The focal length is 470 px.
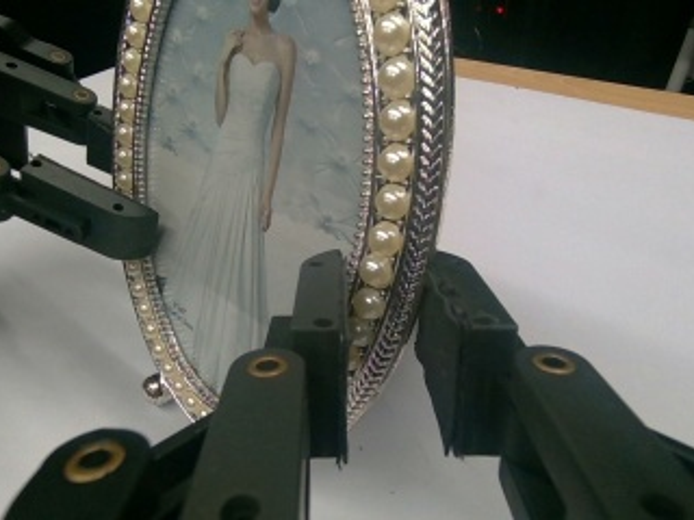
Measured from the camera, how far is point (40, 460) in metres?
0.171

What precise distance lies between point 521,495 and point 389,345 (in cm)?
3.4

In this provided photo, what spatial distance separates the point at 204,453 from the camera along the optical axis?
0.172 ft

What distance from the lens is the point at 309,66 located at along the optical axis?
0.104m

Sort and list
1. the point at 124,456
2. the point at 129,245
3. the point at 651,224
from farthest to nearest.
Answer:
the point at 651,224, the point at 129,245, the point at 124,456

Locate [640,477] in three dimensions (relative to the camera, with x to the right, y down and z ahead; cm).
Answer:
(3.1, 2.3, 4.9)

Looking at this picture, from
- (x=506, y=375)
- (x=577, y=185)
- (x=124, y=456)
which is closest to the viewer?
(x=124, y=456)

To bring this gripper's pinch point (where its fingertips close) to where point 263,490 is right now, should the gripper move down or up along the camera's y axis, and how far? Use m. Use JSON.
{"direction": "down", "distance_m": 0.017}

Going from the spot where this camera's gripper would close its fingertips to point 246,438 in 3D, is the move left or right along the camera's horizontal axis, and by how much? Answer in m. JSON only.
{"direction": "left", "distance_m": 0.019}

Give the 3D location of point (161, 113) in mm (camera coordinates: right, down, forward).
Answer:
(-63, -50, 160)

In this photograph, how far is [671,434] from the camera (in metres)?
0.164

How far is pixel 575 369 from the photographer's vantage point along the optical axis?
0.222 feet

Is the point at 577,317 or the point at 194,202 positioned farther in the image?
the point at 577,317

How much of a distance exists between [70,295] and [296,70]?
192 mm

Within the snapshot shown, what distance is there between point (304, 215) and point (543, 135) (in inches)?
10.69

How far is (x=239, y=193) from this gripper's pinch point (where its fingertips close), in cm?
5.2

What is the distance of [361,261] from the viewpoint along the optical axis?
0.093 m

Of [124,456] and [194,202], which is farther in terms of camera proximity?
[194,202]

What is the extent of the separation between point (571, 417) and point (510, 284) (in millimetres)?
173

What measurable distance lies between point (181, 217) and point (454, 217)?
0.158m

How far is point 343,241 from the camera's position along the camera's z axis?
0.106m

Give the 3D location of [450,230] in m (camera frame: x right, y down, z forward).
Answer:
(0.056, -0.016, 0.257)

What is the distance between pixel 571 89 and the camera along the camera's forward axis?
419 millimetres

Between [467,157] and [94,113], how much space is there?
22.4 cm

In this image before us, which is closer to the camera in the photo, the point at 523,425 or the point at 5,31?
the point at 523,425

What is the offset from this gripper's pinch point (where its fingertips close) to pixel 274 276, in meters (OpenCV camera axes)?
(-0.028, -0.002, 0.017)

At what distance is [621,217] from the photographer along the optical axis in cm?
25.7
